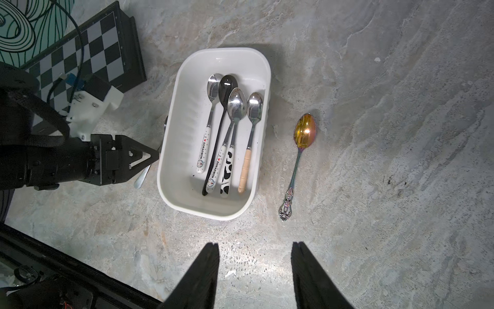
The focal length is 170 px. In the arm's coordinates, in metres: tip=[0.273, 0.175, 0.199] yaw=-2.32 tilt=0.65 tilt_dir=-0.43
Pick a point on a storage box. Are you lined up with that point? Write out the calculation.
Storage box: pixel (184, 128)
Where the gripper would land if it went straight down: (277, 205)
Gap right in the image ≈ -0.165 m
Gap up in the image ≈ 0.125 m
Image right, in the arm's axes = (cos(yaw), sin(yaw)) = (cos(-2.32), sin(-2.32)) = (-0.681, -0.732)
Image up, in the arm's axes = (-sin(yaw), cos(yaw)) = (0.732, -0.681)
Move = gap right * image right + gap up * image up = -0.165 * (-0.681, -0.732) + 0.125 * (0.732, -0.681) = (0.204, 0.036) m
New position = tip + move = (0.273, 0.175) + (0.204, 0.036) = (0.477, 0.211) m
Length of the move = sqrt(0.204^2 + 0.036^2) = 0.207 m
Lined up (within 0.02 m)? 0.207 >= 0.02, so no
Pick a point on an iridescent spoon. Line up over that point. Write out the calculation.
Iridescent spoon: pixel (304, 130)
Where the gripper would land if it went straight down: (277, 205)
Gap right in the image ≈ 0.044 m
Gap up in the image ≈ 0.109 m
Image right, in the arm's axes = (cos(yaw), sin(yaw)) = (cos(-2.32), sin(-2.32)) = (-0.681, -0.732)
Image up, in the arm's axes = (-sin(yaw), cos(yaw)) = (0.732, -0.681)
Move = gap right * image right + gap up * image up = 0.044 * (-0.681, -0.732) + 0.109 * (0.732, -0.681) = (0.050, -0.106) m
New position = tip + move = (0.273, 0.175) + (0.050, -0.106) = (0.323, 0.069) m
Length of the move = sqrt(0.050^2 + (-0.106)^2) = 0.117 m
Lined up already (within 0.02 m)? 0.117 >= 0.02, so no
